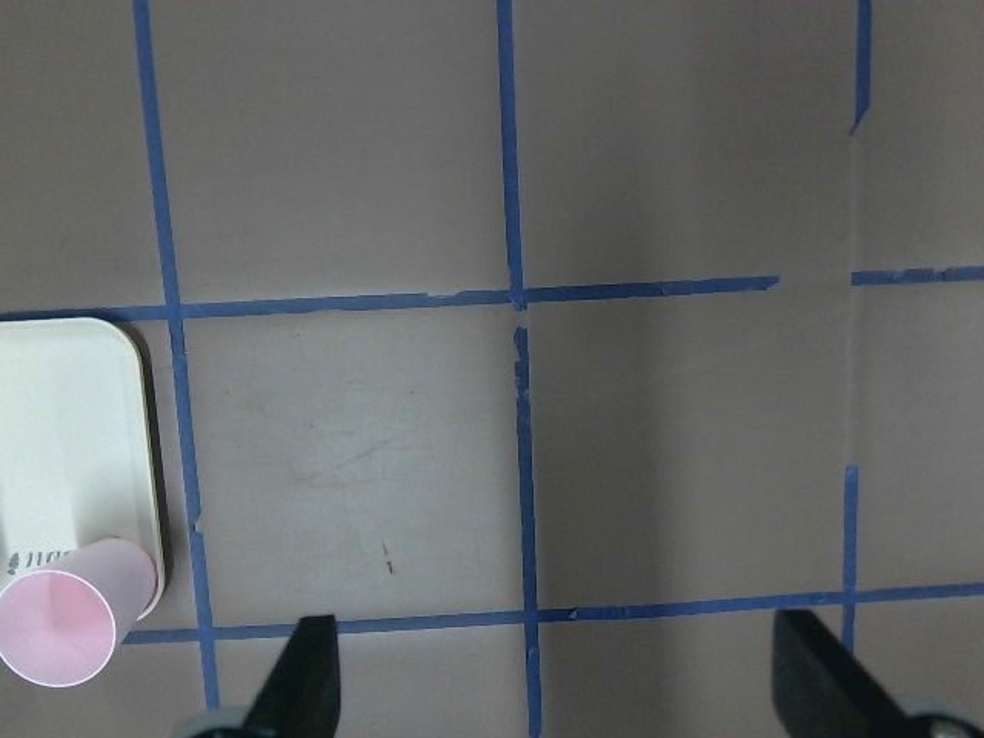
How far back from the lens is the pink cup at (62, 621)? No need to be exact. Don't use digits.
Forty-eight centimetres
